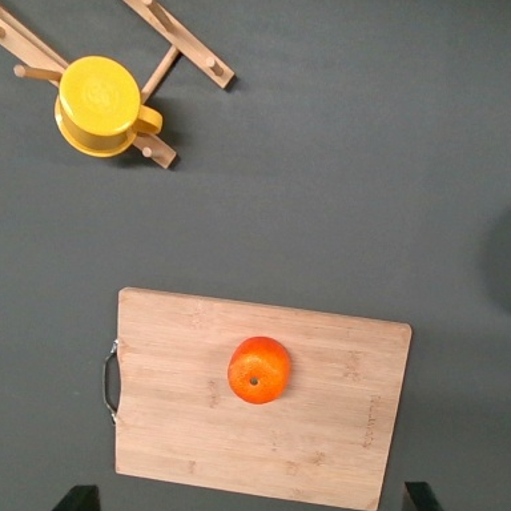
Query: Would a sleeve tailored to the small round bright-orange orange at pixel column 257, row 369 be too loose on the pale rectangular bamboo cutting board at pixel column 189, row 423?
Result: No
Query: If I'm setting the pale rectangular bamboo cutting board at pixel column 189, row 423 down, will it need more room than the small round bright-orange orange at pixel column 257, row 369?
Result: Yes
